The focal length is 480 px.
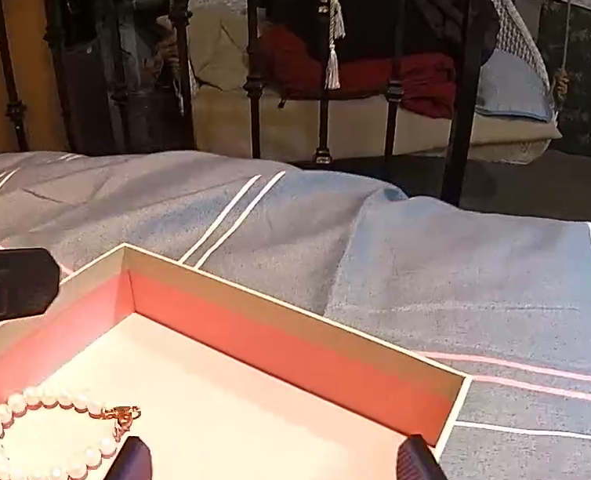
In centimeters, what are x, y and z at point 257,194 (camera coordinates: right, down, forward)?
(-3.0, -3.7, 38.8)

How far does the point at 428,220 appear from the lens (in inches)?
14.99

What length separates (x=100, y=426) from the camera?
206mm

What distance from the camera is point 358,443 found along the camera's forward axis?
0.207 metres

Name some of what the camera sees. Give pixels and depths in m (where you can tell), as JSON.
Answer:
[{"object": "grey-blue striped bedspread", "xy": [587, 361], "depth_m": 0.249}, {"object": "white pearl bracelet", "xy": [38, 439]}]

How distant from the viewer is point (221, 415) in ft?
0.717

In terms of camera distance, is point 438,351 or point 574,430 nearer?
point 574,430

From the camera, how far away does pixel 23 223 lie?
1.204ft

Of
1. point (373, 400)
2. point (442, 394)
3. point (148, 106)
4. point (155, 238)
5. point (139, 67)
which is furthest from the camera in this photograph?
point (139, 67)

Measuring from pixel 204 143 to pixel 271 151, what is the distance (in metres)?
0.186

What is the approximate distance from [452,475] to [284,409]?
87 millimetres

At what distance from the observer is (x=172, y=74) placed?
4.022 ft

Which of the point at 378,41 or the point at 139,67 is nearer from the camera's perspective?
the point at 378,41

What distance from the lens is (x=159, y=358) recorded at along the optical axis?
24.9 centimetres

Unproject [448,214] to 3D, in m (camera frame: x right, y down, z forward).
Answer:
(0.131, -0.025, 0.401)

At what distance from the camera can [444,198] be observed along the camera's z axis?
0.838 m

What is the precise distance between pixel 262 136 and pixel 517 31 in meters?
0.972

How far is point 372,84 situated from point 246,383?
1.153m
